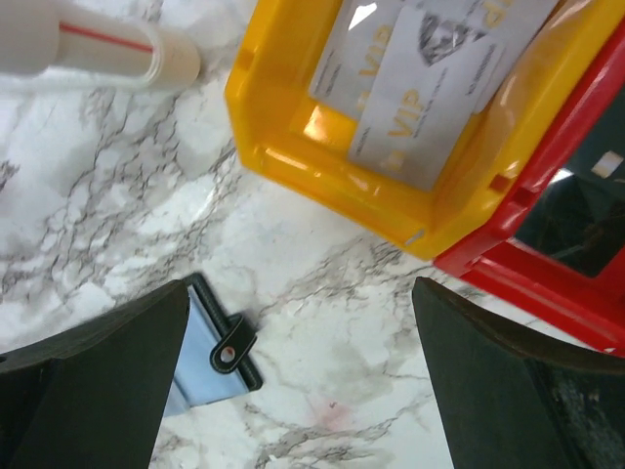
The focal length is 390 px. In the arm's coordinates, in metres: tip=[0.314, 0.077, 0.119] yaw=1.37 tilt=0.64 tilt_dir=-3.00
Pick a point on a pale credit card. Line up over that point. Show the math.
Pale credit card: at (437, 65)
Where the gripper would land: (345, 224)
Gap right in the picture ≈ 0.050 m
Gap up in the picture ≈ 0.091 m
Picture right, in the arm's axes = (cos(yaw), sin(yaw)) = (cos(1.37), sin(1.37)) = (0.199, 0.980)
Picture up, in the arm's axes = (-sin(yaw), cos(yaw)) = (-0.980, 0.199)
Move = gap right × picture right + gap up × picture up = 0.050 × (0.199, 0.980) + 0.091 × (-0.980, 0.199) = (-0.079, 0.067) m
Goal = tip + move = (0.314, 0.077) + (-0.079, 0.067) = (0.235, 0.144) m
Distance to move = √((-0.079)² + 0.067²) = 0.104 m
Lined up to begin with (within 0.02 m)? 0.104 ≥ 0.02, so no
